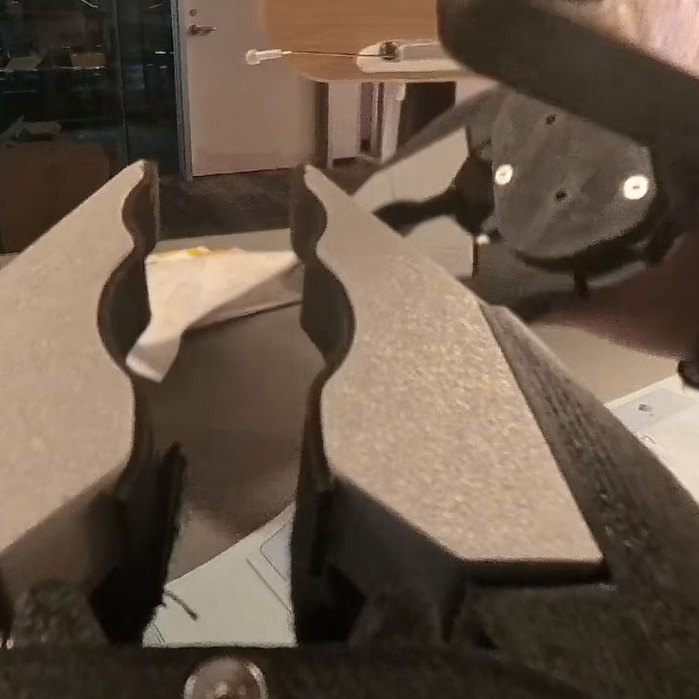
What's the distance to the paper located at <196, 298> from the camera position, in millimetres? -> 395 millimetres
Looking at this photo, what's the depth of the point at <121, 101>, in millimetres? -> 3920 millimetres
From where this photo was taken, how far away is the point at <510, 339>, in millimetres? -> 96 millimetres
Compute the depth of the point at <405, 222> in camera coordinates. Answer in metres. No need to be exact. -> 0.27 metres
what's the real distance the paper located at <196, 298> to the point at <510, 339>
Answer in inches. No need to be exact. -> 13 inches
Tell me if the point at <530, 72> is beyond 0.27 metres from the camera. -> no
